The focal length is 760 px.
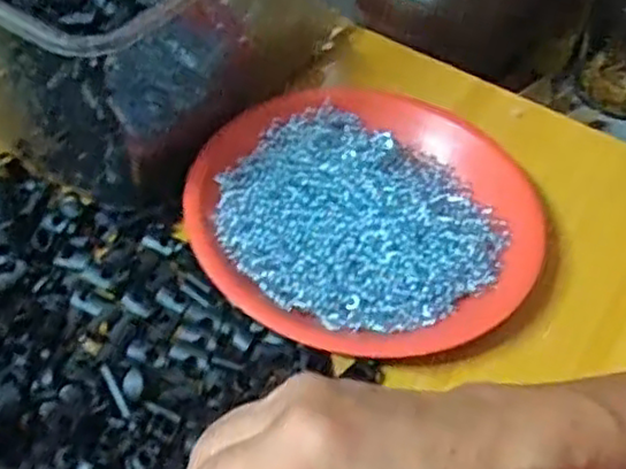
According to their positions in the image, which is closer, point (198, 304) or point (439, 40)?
point (198, 304)

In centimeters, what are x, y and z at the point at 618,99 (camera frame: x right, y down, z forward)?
(49.5, -22.0, 125.5)

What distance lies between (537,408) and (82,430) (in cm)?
19.2

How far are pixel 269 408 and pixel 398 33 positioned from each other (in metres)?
0.911

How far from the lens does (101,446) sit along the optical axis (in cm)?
33.0

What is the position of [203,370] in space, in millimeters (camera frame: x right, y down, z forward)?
(-53, 66, 366)

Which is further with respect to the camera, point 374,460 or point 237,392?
point 237,392

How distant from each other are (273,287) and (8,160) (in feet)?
0.581

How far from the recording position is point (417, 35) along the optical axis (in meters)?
1.095

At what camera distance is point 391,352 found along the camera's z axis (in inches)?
14.37

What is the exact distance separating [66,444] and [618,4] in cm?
105.9

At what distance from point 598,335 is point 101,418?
0.952 ft

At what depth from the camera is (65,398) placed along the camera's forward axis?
1.100 feet

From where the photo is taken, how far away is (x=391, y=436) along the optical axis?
246mm

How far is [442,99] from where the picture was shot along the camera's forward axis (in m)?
0.541

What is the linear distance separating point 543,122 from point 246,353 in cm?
27.8

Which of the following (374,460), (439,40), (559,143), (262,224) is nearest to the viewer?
(374,460)

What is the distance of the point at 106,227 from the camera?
1.366ft

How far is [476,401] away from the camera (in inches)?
10.76

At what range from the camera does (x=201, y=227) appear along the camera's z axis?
0.397 meters

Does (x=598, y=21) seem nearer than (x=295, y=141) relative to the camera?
No

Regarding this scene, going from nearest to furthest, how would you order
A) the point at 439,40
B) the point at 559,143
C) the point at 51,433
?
the point at 51,433
the point at 559,143
the point at 439,40

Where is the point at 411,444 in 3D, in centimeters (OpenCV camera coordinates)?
(3.2, 6.8, 24.6)
